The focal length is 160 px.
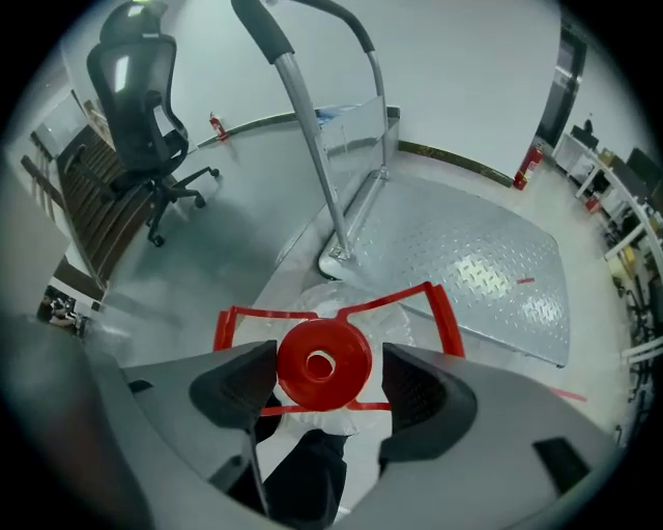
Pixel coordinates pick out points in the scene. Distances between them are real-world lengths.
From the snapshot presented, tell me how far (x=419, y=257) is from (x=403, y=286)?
0.366 feet

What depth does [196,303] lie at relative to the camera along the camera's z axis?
42.3cm

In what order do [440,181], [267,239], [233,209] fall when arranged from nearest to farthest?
[267,239] → [233,209] → [440,181]

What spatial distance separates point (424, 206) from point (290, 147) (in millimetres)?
895

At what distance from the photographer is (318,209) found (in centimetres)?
51.8

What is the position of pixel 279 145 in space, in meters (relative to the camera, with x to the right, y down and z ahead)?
(-0.379, -0.869, 0.935)

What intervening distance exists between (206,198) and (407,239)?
109.8cm

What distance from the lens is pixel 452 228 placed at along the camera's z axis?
1.541ft

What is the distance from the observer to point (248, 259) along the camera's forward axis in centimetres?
46.9

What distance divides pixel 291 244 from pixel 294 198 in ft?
0.750

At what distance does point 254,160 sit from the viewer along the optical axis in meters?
0.877

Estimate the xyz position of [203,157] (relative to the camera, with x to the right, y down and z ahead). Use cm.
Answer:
(-160.2, -135.1, 139.5)

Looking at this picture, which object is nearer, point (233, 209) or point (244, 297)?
point (244, 297)

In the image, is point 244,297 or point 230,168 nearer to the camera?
point 244,297

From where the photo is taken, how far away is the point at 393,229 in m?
0.505

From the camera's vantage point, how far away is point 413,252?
1.471ft

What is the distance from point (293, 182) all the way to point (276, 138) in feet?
2.838

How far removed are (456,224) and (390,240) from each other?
27.9cm

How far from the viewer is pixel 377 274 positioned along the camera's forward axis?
43.3cm

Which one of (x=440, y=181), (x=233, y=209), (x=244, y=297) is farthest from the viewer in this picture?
(x=440, y=181)

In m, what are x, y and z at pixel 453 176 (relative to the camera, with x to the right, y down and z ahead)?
(0.873, -0.642, 0.867)

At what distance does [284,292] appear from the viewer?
46.8 cm

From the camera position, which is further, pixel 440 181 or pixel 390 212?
pixel 440 181
